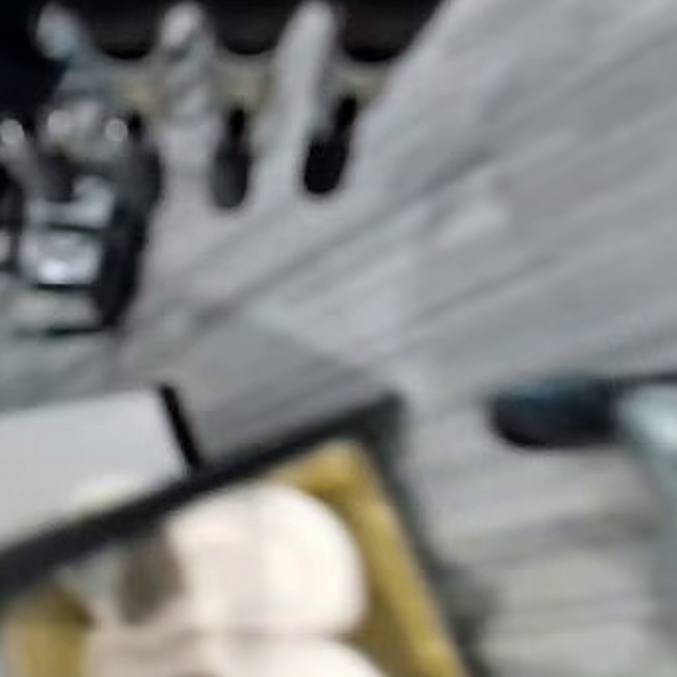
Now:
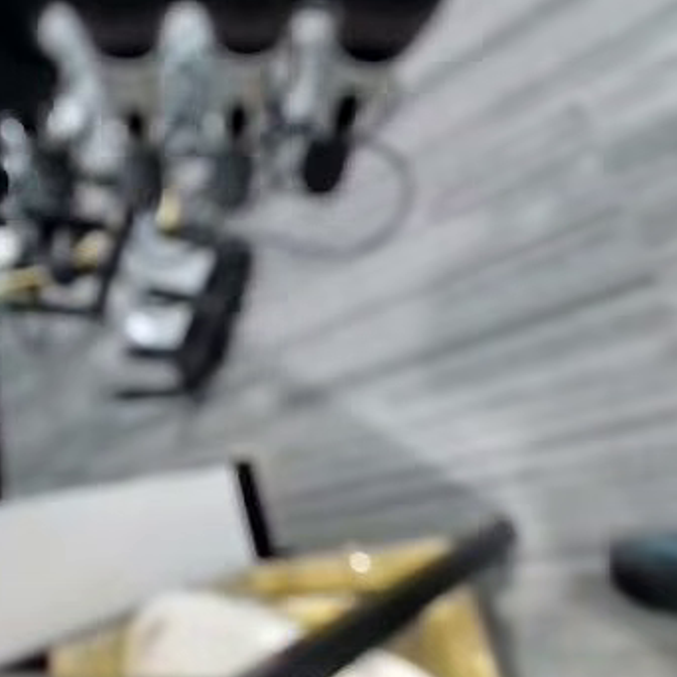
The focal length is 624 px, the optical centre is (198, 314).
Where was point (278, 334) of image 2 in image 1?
[184, 260]
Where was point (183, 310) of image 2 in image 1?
[94, 243]
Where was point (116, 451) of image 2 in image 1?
[48, 397]
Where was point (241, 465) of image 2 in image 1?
[164, 389]
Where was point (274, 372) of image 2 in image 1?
[184, 296]
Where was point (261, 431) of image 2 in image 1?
[179, 355]
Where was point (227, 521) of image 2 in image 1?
[153, 438]
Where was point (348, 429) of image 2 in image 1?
[256, 337]
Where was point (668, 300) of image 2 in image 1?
[513, 171]
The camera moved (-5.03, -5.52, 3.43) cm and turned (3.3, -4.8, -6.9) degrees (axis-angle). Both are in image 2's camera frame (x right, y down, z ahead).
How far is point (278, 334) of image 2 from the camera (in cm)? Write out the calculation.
Match in image 1: (184, 260)
Lens distortion: small
Without the rotation = (184, 260) rotated by (-3.3, 4.8, 6.9) degrees = (241, 298)
Disparity in x = 241 - 278 = -37 px
Pixels from centre = 241 - 198 = 43 px
Depth = (focal length * move right - pixels from centre * move ahead) / disparity = (624 * (-5.03) - 43 * 3.43) / (-37) = (-3138.72 - 147.49) / (-37) = -3286.21 / (-37) = 88.8 cm
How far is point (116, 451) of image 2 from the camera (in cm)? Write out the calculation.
Match in image 1: (48, 397)
Lens distortion: small
Without the rotation = (48, 397) rotated by (-3.3, 4.8, 6.9) degrees = (90, 417)
Disparity in y = 417 - 451 = -34 px
Pixels from centre = 417 - 314 = 103 px
Depth = (focal length * move down - pixels from centre * move ahead) / disparity = (624 * (-5.52) - 103 * 3.43) / (-34) = (-3444.48 - 353.29) / (-34) = -3797.77 / (-34) = 111.7 cm
